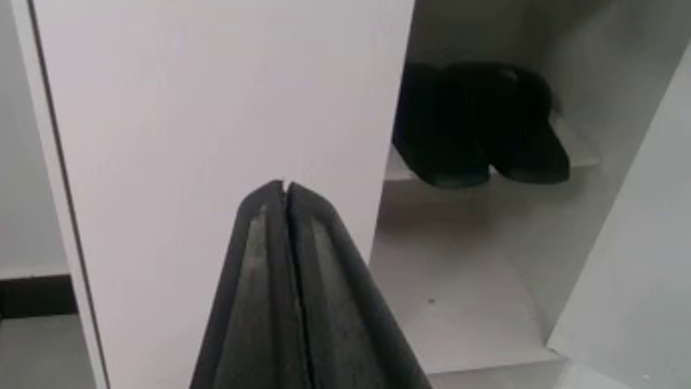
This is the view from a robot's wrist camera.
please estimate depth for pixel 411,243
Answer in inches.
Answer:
31.6in
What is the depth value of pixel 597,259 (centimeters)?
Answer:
62.5cm
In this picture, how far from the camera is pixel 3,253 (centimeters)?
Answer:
77.2cm
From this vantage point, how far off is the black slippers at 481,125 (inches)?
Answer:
24.7in
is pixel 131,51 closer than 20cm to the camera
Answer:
No
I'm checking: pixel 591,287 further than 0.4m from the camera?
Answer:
Yes
